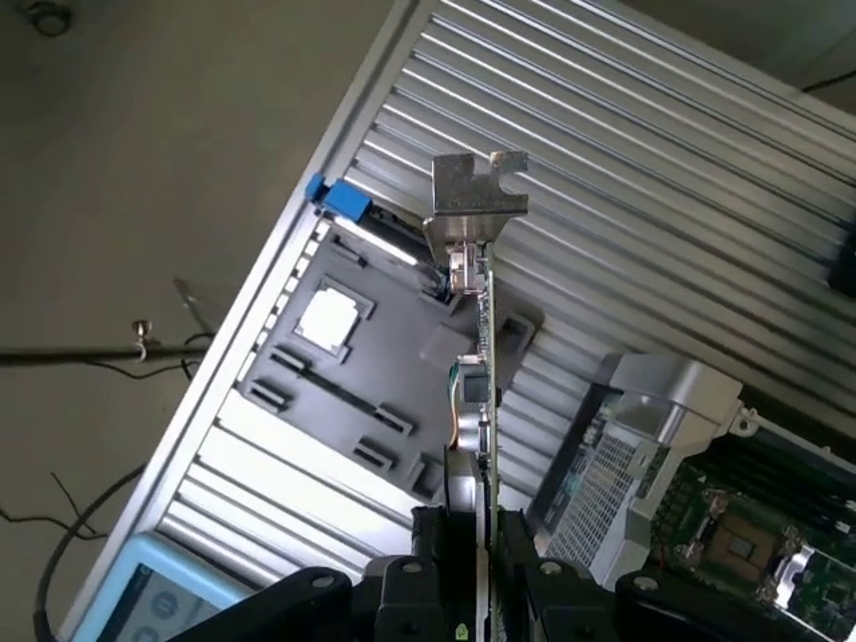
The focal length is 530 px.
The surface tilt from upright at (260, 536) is 90 degrees.
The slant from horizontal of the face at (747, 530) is 2 degrees.
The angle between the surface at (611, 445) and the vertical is 0 degrees.
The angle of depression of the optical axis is 87 degrees.
